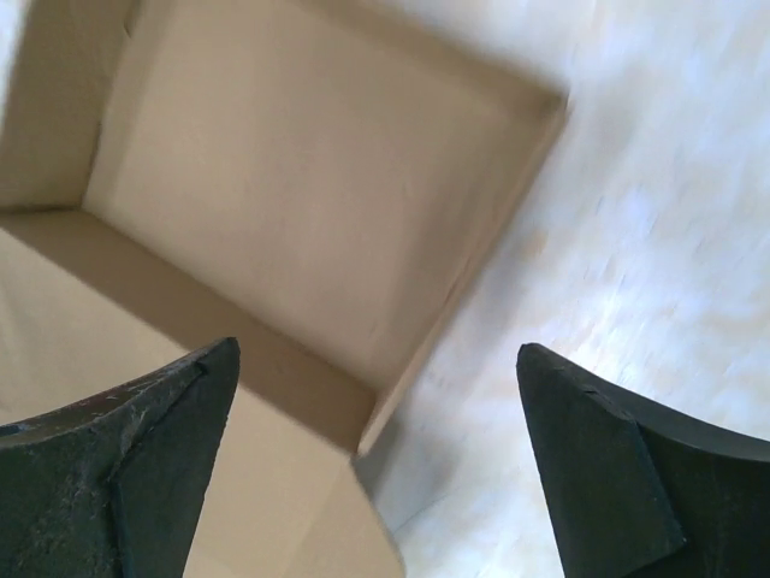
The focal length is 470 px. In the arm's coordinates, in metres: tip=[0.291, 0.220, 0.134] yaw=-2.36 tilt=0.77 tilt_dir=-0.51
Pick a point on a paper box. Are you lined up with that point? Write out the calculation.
Paper box: at (302, 205)
Where the gripper would land, going straight down: (433, 299)
Gap right in the image ≈ -0.078 m
Gap up in the image ≈ 0.053 m
Image right, in the arm's axes = (cos(yaw), sin(yaw)) = (cos(-2.36), sin(-2.36)) = (-0.710, -0.704)
Image up, in the arm's axes = (-sin(yaw), cos(yaw)) = (0.704, -0.710)
Move = gap right · image right + gap up · image up = -0.078 · (-0.710, -0.704) + 0.053 · (0.704, -0.710) = (0.093, 0.017) m
New position = tip + move = (0.291, 0.220) + (0.093, 0.017) = (0.384, 0.237) m
Distance to move = √(0.093² + 0.017²) = 0.095 m
Lined up (within 0.02 m)? 0.095 ≥ 0.02, so no
